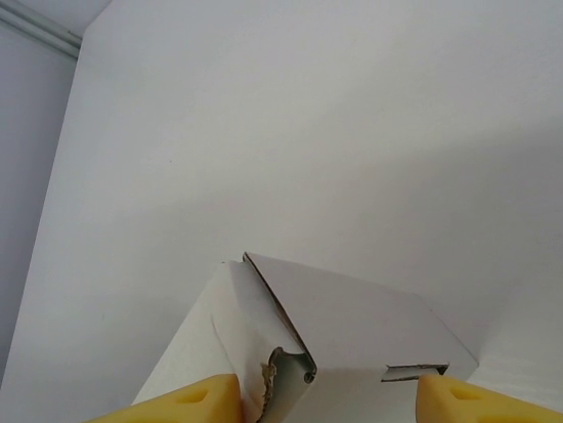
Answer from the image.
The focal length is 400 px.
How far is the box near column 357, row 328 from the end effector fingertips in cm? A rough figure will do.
3
